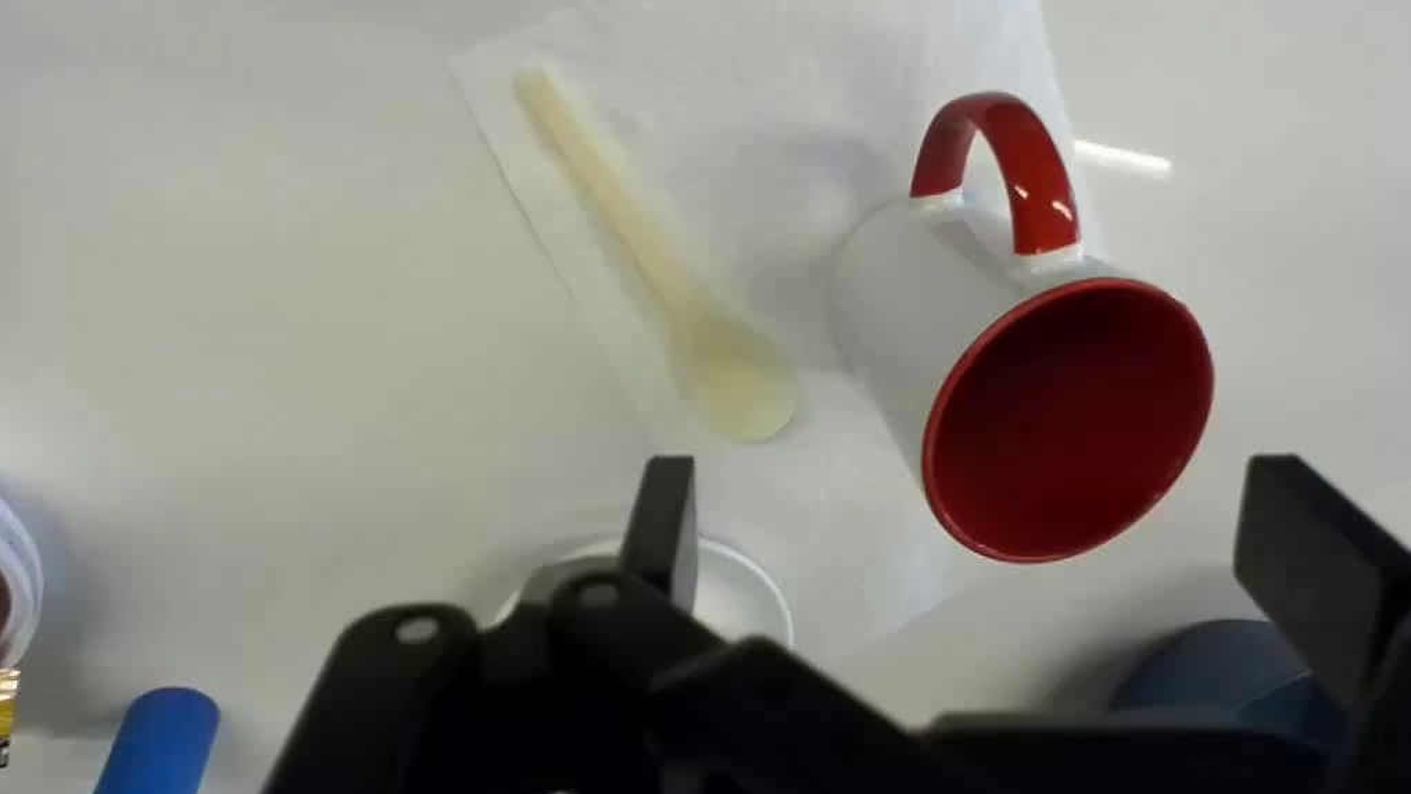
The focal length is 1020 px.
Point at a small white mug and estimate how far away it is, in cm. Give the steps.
Pixel: (1031, 360)
Endpoints: (895, 200), (1142, 516)
Apparent size = sqrt((1142 - 895)^2 + (516 - 200)^2) = 401 px
Actual size ≈ 12.7 cm
Depth = focal length * actual size / apparent size = 1020 * 12.7 / 401 = 32.3 cm
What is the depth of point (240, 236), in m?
0.303
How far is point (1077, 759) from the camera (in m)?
0.091
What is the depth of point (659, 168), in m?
0.326
